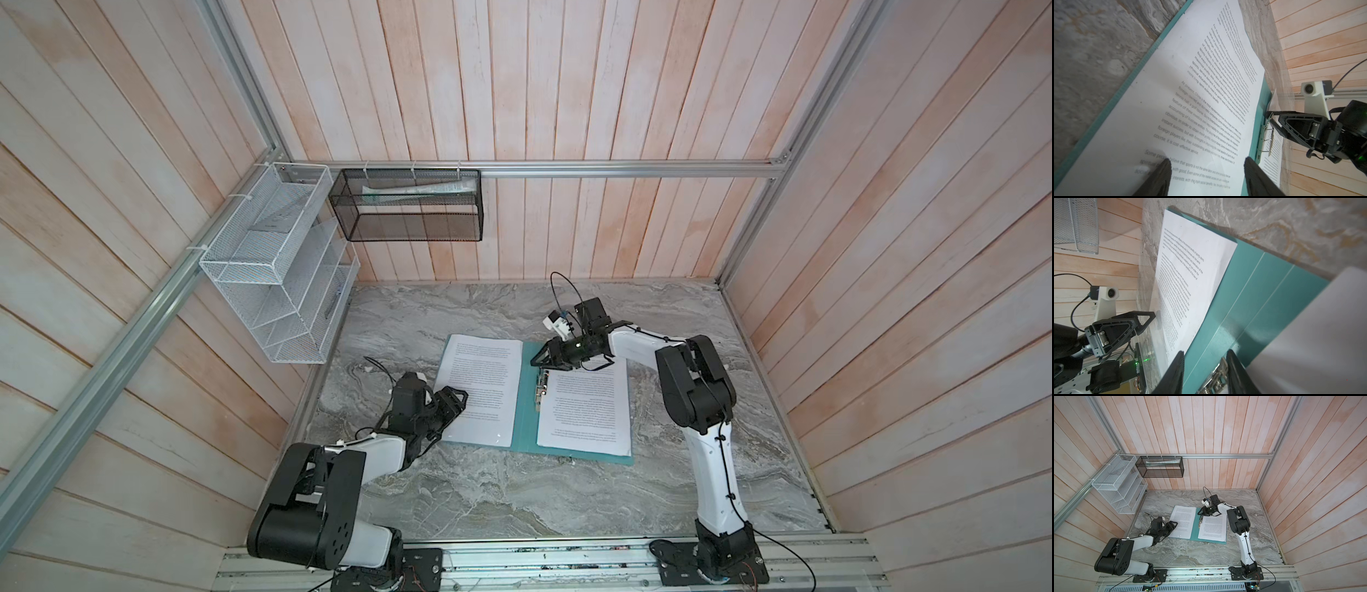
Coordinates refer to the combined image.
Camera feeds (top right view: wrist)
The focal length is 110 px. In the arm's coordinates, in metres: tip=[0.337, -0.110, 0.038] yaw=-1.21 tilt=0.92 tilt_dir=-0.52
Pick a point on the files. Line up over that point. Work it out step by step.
Files: pixel (1189, 102)
Going straight down, the gripper lands at: (1188, 155)
Error right in the picture ~ 0.000 m
Error up in the picture ~ 0.050 m
Picture right, in the arm's axes = (cos(yaw), sin(yaw)) = (cos(-1.21), sin(-1.21)) = (0.353, -0.936)
Picture up, in the arm's axes = (-sin(yaw), cos(yaw)) = (0.936, 0.353)
Move = error right * picture right + error up * picture up = 0.000 * (0.353, -0.936) + 0.050 * (0.936, 0.353) = (0.047, 0.018) m
Goal = tip + move = (0.337, -0.110) + (0.047, 0.018) = (0.384, -0.092) m
Length of the move = sqrt(0.047**2 + 0.018**2) = 0.050 m
Lined up already (within 0.02 m)? 0.050 >= 0.02, so no
